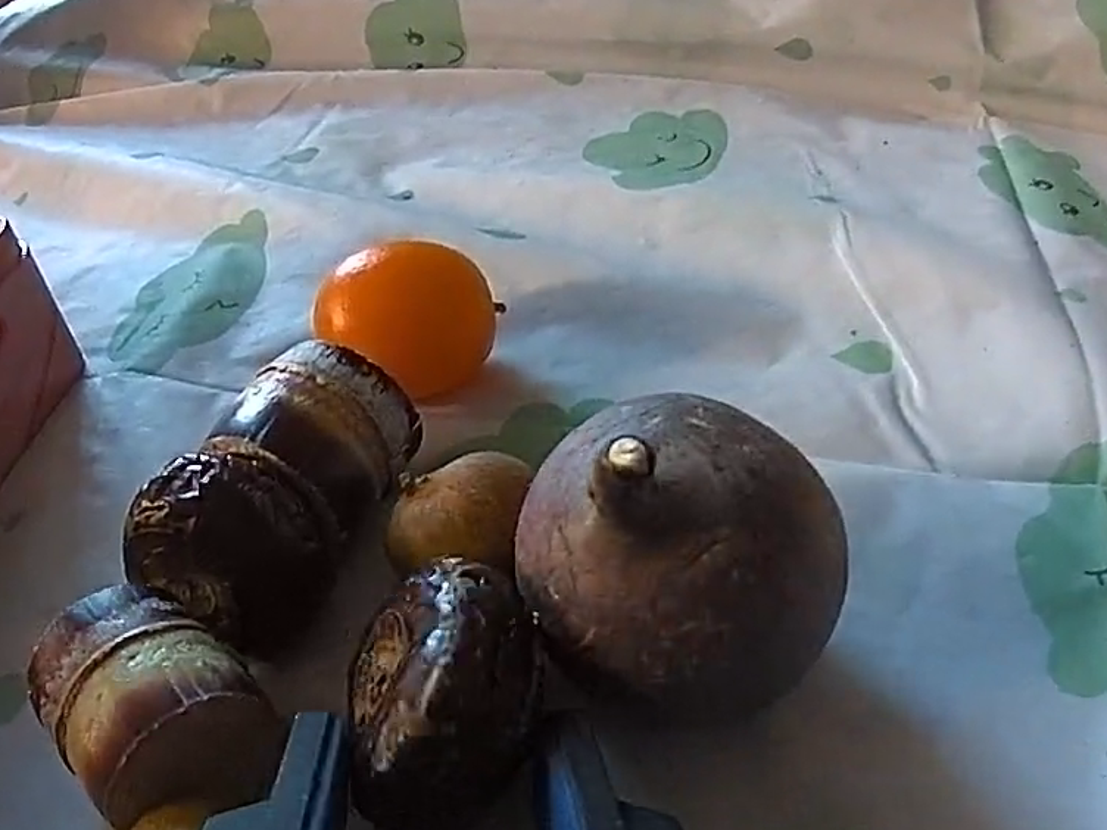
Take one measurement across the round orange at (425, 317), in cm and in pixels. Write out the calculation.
Real span ~ 3.7 cm
Edge pixels: (342, 263), (486, 357)
Span in pixels = sqrt((486 - 342)**2 + (357 - 263)**2) = 172 px
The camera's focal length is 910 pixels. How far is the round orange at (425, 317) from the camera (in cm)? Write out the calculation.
Depth = focal length * real span / span in pixels = 910 * 3.7 / 172 = 19.6 cm
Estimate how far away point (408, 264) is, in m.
0.185
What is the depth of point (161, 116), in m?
0.347
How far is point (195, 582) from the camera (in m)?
0.144
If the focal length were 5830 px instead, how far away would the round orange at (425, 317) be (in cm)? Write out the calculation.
Depth = focal length * real span / span in pixels = 5830 * 3.7 / 172 = 125.4 cm
